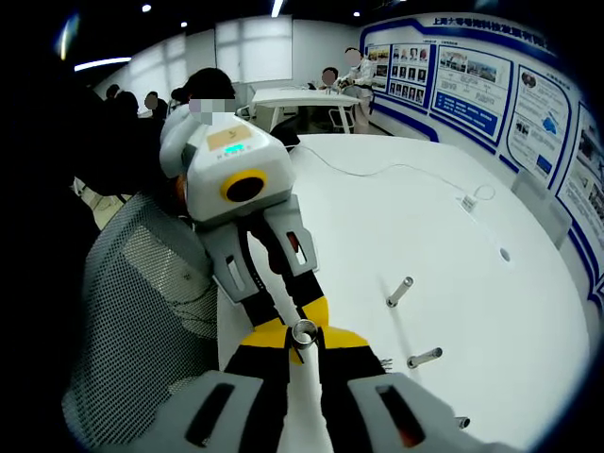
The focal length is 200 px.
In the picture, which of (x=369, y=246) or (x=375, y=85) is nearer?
(x=369, y=246)

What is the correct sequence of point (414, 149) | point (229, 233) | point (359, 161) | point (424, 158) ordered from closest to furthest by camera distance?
point (229, 233) → point (359, 161) → point (424, 158) → point (414, 149)

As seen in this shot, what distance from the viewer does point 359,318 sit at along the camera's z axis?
230 millimetres

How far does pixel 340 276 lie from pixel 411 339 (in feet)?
0.44

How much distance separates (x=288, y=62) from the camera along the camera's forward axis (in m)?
3.15

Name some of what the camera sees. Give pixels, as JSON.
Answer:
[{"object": "ring", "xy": [304, 332]}]

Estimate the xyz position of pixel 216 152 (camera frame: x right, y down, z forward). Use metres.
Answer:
(-0.045, -0.041, 0.089)

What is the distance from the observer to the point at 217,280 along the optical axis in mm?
131

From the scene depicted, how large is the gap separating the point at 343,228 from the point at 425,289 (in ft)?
0.56

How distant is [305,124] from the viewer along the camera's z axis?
2.84 meters

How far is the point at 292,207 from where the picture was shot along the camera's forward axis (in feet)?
0.52

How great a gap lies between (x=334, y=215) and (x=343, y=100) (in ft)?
6.53

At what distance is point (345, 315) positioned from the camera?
233 mm

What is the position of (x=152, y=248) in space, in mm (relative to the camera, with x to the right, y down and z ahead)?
(-201, 20, 205)

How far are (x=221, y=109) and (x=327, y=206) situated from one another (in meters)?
0.30

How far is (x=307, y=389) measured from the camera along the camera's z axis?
168mm

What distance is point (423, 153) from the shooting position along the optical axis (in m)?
0.65

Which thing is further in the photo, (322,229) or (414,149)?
(414,149)
